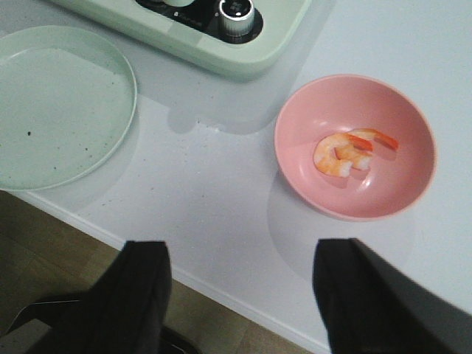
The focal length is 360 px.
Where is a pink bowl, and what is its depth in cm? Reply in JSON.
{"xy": [335, 103], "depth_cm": 34.2}
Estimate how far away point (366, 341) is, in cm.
7.6
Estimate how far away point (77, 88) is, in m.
0.379
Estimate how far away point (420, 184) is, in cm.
29.8
